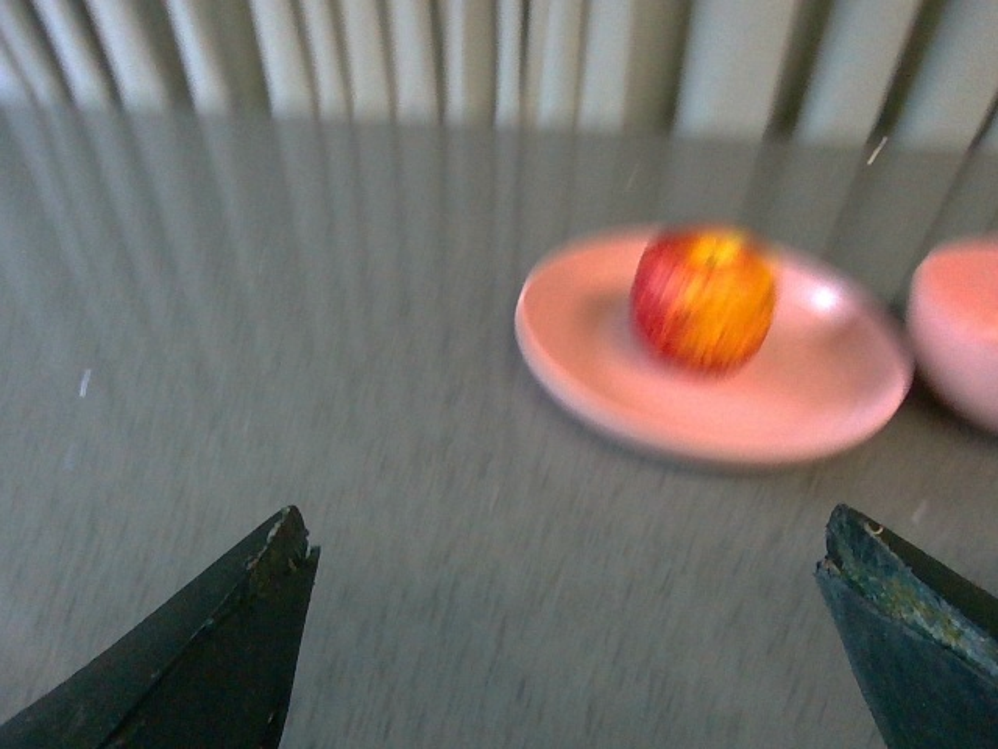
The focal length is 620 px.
**Relative to the apple, is the camera's pointing error a leftward one?**
yes

**Does hugging the right side of the frame give less or more clearance from the apple than hugging the left side?**
less

